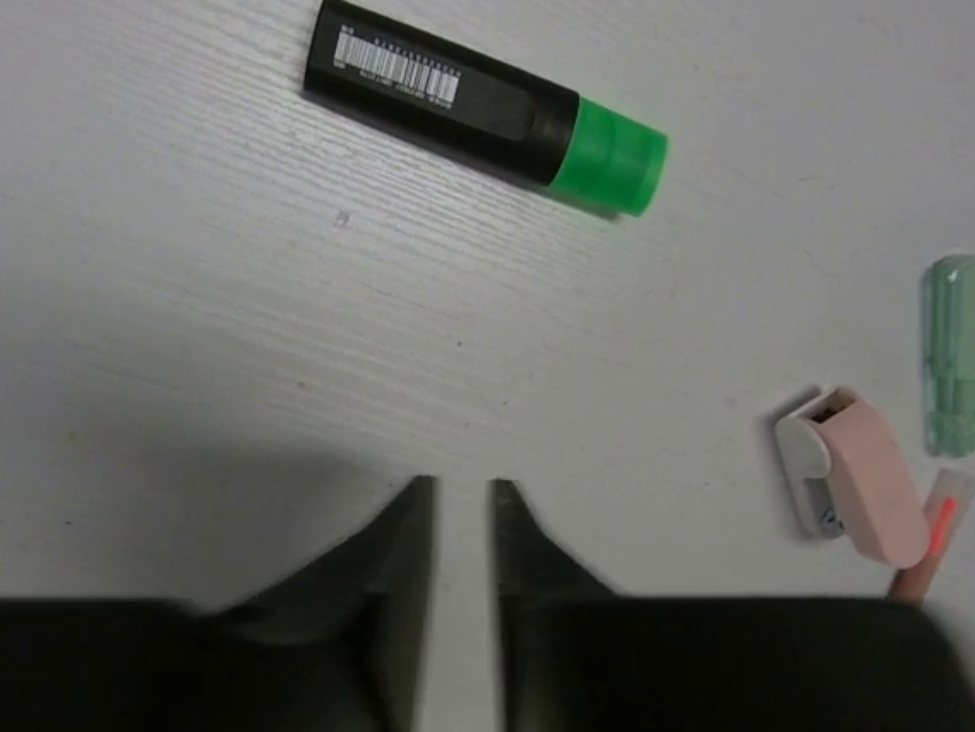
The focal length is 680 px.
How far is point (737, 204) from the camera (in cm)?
23.1
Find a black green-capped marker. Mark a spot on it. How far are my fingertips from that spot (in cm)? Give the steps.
Where the fingertips would meet: pixel (461, 493), depth ≈ 14.9 cm
Black green-capped marker: pixel (484, 107), depth ≈ 18.2 cm
Ahead = object depth − fingertip depth = 18.2 − 14.9 = 3.3 cm
Right of the fingertips ≈ 0.5 cm
Down from the fingertips ≈ -10.1 cm
Straight-line distance = √(ahead² + right² + down²) = √(3.3² + 0.5² + (-10.1)²) = 10.6 cm
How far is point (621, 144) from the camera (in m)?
0.195
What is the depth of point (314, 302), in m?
0.194
